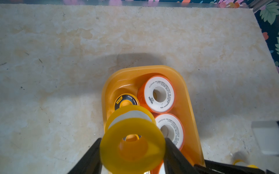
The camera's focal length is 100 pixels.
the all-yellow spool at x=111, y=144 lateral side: left
